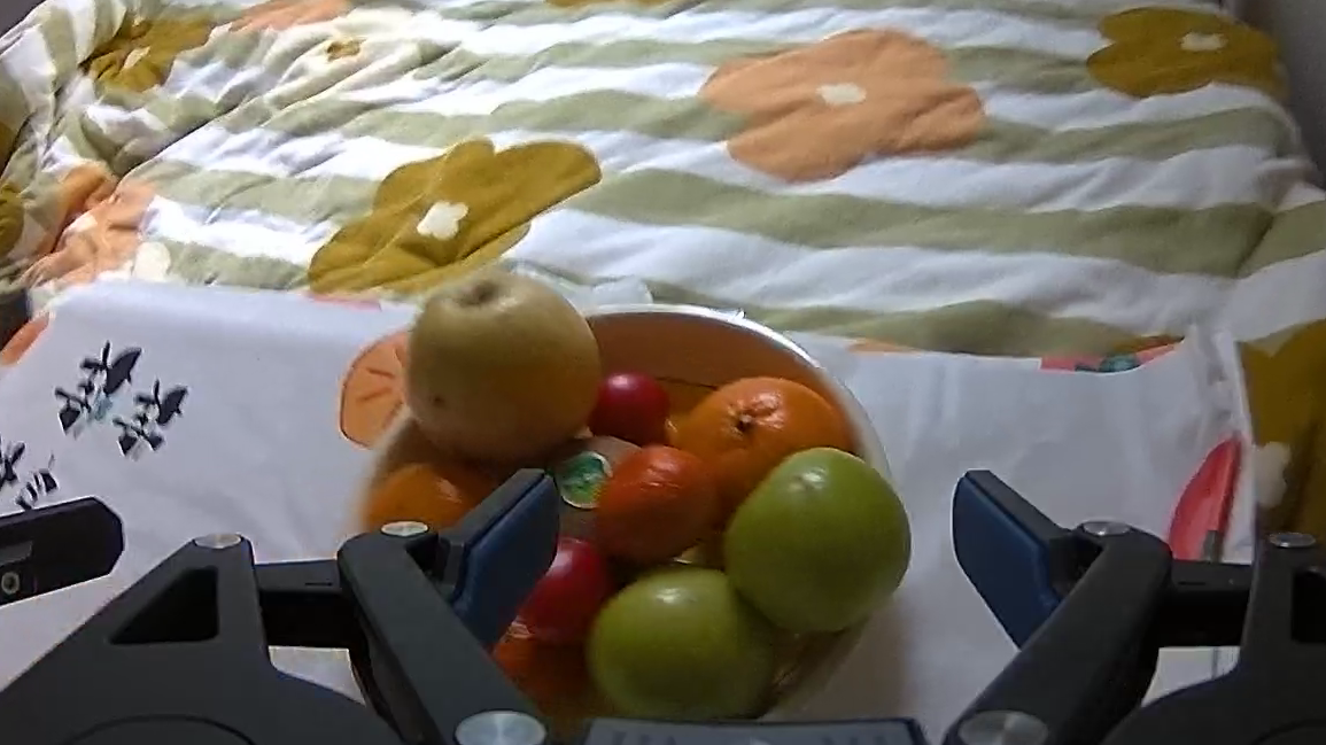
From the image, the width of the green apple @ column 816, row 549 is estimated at 2 inches.
